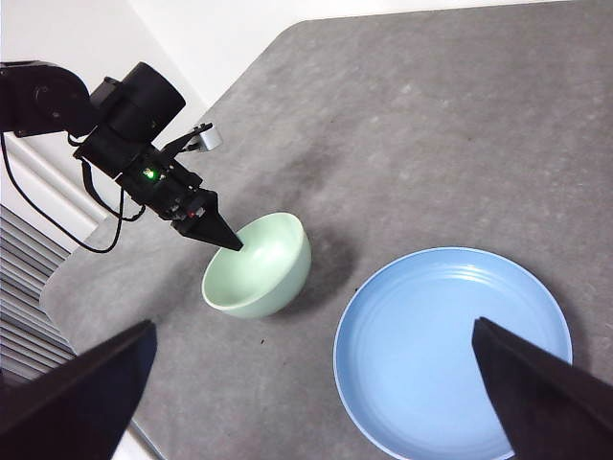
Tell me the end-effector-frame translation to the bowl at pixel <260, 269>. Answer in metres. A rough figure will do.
Left by 0.07 metres; down by 0.17 metres; forward by 0.37 metres.
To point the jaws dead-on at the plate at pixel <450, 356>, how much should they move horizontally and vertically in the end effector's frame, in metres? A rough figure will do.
Right by 0.12 metres; down by 0.17 metres.
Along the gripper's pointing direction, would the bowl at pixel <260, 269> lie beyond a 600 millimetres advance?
No.
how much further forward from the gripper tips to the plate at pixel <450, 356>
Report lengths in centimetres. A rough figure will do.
Approximately 21 centimetres.
